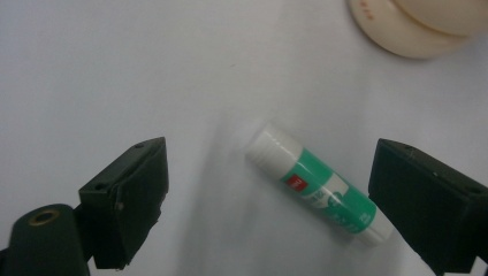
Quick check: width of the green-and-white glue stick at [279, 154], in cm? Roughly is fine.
2

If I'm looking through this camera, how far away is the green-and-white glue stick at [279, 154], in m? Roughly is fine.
0.14

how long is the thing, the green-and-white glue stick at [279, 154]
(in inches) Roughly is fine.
4

